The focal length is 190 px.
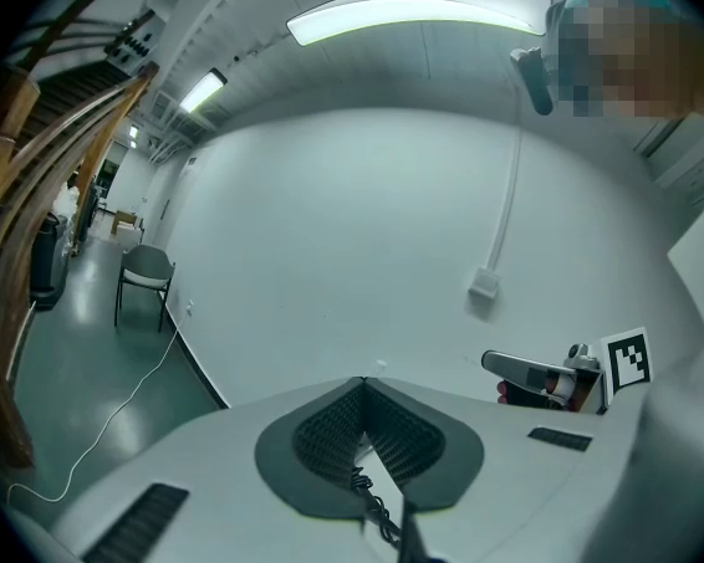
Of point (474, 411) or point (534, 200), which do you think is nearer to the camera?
point (474, 411)

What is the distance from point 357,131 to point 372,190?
1.581 feet

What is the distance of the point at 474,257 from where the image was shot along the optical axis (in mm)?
597

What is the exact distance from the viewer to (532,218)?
20.46 inches

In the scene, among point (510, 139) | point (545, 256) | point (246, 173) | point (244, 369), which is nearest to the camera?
point (545, 256)

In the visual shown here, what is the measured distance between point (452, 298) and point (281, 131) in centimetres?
173.3

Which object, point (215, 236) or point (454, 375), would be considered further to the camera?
point (215, 236)

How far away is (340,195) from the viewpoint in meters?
0.881

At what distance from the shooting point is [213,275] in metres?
1.253

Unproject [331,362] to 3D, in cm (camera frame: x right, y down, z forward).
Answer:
(-9.0, 34.1, 75.8)

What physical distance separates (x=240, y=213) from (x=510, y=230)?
1.580 metres

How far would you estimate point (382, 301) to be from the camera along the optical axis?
711 millimetres

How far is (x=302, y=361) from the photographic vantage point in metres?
0.817

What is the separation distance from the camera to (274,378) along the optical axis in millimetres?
873

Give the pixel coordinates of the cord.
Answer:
(375, 503)

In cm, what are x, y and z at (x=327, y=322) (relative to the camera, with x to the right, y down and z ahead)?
(-10.5, 17.5, 79.3)

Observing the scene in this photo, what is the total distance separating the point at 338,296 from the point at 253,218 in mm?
844

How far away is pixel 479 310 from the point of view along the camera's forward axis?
1.856 feet
